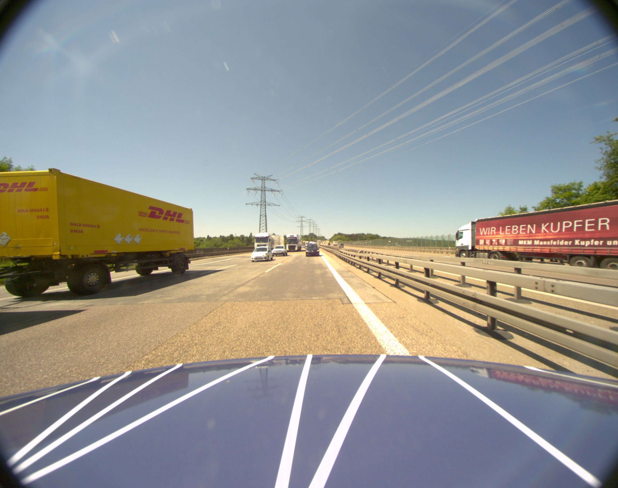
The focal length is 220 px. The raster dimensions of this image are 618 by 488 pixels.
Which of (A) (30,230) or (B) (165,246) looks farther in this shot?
(B) (165,246)

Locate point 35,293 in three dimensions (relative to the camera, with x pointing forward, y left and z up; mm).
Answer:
(7632, 9667, -1643)

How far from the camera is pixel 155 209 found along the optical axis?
10.7 m

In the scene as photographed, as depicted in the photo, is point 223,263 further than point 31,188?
Yes

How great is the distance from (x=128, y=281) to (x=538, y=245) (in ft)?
83.3

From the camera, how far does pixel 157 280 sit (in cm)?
1131

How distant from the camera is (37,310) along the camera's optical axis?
6.24 metres

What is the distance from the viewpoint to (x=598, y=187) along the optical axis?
2163 cm

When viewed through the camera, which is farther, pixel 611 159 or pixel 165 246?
pixel 611 159

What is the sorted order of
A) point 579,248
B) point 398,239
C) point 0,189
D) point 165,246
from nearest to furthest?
point 0,189 < point 165,246 < point 579,248 < point 398,239

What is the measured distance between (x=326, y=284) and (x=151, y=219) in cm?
887

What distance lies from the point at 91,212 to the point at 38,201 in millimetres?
1195

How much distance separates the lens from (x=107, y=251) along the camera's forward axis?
319 inches

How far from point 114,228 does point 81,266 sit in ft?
5.44

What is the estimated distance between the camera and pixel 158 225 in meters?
10.8

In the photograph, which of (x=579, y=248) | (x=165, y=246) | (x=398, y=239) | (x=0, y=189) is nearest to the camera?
(x=0, y=189)

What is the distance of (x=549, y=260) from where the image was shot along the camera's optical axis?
46.9ft

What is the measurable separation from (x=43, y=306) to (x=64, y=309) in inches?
45.5

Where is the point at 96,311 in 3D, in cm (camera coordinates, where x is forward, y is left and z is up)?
(594, 585, -179)

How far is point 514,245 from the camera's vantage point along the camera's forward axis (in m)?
16.6

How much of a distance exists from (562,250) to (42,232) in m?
24.7

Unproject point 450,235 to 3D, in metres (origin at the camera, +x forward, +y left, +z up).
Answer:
(39.11, -25.24, 2.04)

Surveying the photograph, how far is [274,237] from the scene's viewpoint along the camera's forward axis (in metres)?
40.6
